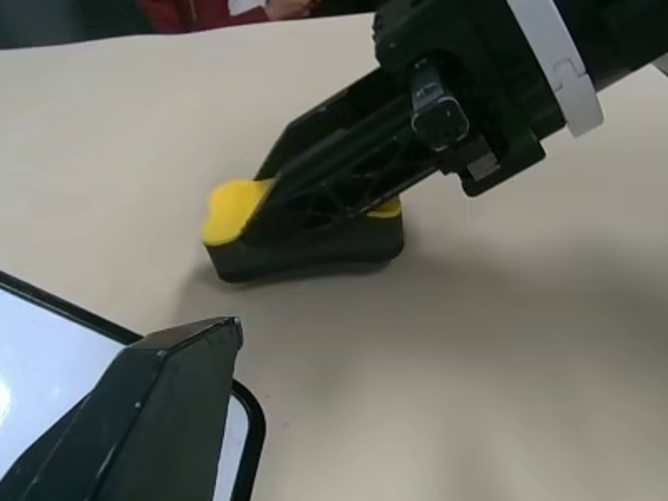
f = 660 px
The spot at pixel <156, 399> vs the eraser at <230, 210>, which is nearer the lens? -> the spot at pixel <156, 399>
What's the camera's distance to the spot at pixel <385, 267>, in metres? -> 0.260 metres
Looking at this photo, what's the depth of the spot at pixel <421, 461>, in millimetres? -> 187 millimetres
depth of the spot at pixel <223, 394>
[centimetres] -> 9.5 centimetres
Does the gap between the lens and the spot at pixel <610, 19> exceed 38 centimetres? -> no
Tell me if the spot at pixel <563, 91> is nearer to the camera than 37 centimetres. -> yes
